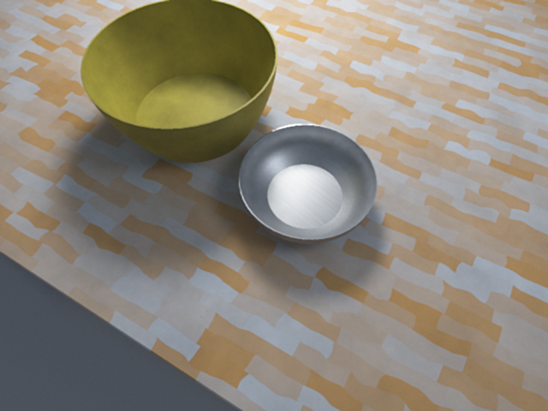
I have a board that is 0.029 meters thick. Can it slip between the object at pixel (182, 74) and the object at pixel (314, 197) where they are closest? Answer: Nope.
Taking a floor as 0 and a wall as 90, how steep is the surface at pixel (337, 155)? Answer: 43 deg.
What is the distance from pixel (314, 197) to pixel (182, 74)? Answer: 0.320 meters.
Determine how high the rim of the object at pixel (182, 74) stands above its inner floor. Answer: 0.109 meters.
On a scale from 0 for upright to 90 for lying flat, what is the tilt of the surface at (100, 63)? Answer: 11 deg.
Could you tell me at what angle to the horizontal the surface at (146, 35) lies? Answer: 76 deg.
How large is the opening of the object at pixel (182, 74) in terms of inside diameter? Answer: 0.253 meters.
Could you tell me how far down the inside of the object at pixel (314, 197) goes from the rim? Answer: 0.046 meters.
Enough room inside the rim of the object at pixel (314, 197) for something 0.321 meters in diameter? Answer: Nope.
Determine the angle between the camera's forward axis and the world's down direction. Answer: 30 deg.
